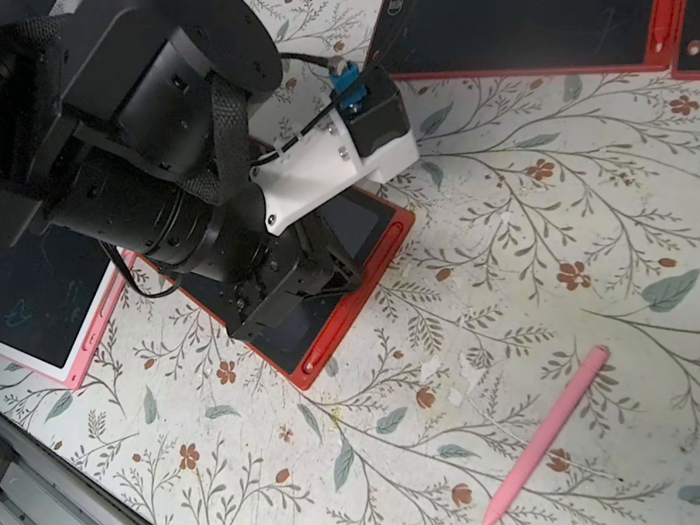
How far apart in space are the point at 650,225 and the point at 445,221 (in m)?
0.124

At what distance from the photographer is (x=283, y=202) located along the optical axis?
10.88 inches

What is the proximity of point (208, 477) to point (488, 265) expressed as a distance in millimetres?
241

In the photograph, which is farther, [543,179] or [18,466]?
[18,466]

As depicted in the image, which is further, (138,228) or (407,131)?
(407,131)

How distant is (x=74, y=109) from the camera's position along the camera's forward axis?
19.1 cm

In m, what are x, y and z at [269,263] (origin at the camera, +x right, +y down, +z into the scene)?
(-0.045, 0.001, 0.281)

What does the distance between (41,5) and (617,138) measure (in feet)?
2.560

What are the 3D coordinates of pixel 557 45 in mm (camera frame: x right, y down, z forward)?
(148, -145, 392)

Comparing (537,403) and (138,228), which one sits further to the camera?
(537,403)

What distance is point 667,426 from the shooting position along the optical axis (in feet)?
0.937

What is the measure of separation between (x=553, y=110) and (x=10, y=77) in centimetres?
33.1

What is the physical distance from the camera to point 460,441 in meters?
0.316

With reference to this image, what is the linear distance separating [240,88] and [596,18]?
1.005ft

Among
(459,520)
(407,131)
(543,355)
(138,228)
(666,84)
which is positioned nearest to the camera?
(138,228)

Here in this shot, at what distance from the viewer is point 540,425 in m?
0.306

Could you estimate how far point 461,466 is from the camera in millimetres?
311

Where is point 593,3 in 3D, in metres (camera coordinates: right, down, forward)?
(0.174, -0.173, 0.395)

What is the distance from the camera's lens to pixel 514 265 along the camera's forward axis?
0.348 meters

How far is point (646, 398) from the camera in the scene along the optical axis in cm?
29.3

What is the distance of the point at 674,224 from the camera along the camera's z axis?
324 millimetres

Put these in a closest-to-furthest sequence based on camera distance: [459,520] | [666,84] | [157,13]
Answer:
[157,13]
[459,520]
[666,84]

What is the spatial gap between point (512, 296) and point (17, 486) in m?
0.429
